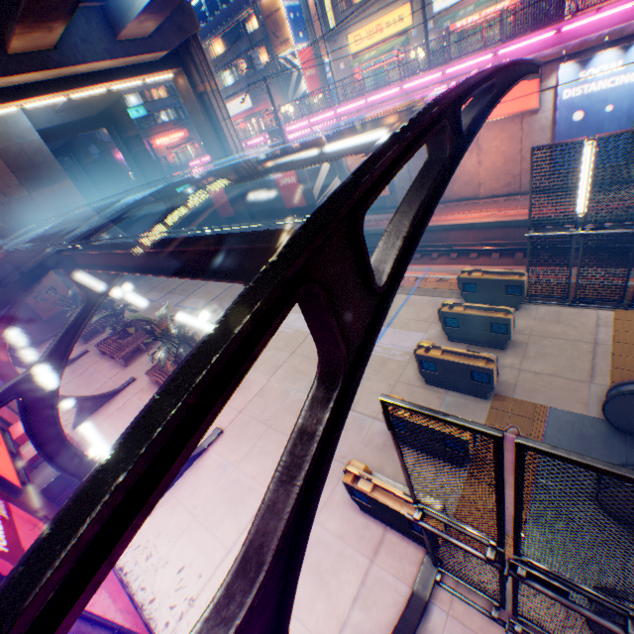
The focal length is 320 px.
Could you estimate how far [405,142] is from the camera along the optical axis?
9.85 ft

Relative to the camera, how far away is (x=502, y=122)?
15875 mm

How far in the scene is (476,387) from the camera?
831 centimetres

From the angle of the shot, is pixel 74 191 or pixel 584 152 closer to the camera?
pixel 584 152

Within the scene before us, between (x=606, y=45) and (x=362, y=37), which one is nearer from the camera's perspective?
(x=606, y=45)

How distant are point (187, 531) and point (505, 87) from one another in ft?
39.5

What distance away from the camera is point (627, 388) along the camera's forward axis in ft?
20.8

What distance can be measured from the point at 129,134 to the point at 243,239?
37320 mm

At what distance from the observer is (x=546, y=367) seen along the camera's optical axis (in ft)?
28.2

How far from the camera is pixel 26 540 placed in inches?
220

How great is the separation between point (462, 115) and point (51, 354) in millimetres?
8937

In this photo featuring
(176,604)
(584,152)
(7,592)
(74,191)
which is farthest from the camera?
(74,191)

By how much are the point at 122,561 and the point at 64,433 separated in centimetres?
375

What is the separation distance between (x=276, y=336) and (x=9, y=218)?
75.3 feet

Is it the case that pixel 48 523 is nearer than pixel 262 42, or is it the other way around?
pixel 48 523

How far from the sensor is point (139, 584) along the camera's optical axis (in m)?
7.44

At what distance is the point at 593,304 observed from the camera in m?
9.82

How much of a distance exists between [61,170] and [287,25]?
25.2 m

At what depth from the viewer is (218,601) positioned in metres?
2.19

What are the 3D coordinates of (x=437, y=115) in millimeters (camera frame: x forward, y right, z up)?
(3479, 1321, 2212)

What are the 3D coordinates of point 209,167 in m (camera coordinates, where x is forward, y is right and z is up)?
(9.03, -3.06, 4.25)

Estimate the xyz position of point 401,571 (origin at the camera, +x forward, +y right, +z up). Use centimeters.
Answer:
(608, 163, -488)

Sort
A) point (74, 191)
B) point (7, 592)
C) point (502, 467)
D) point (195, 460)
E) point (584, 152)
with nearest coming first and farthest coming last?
point (7, 592) < point (502, 467) < point (584, 152) < point (195, 460) < point (74, 191)
